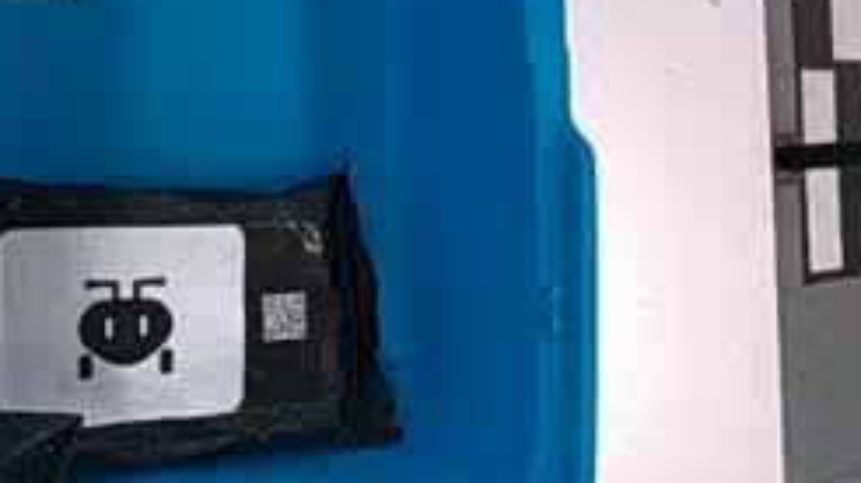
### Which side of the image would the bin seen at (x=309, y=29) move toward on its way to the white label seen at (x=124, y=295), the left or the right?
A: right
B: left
B

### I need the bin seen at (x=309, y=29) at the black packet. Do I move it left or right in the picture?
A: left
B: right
A

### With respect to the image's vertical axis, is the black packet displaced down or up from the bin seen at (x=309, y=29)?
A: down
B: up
A

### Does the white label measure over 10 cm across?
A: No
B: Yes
A

